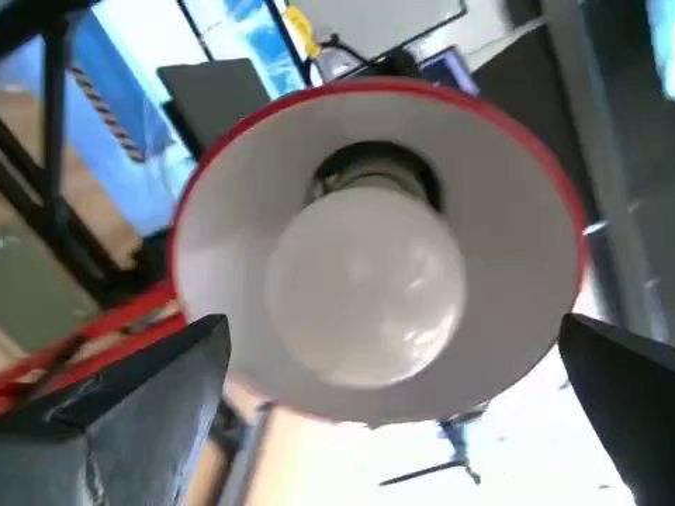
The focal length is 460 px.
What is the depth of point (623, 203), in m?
3.248
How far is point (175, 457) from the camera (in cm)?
8.2
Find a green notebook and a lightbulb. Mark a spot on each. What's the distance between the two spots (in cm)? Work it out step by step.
Green notebook: at (3, 280), depth ≈ 59.0 cm
Lightbulb: at (366, 267), depth ≈ 12.0 cm
Offset in the image plane ≈ 46.4 cm
Depth offset = 59.0 - 12.0 = 47.0 cm
Distance = sqrt(offset in the image plane^2 + depth offset^2) = sqrt(46.4^2 + 47.0^2) = 66.0 cm
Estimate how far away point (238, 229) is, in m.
0.155
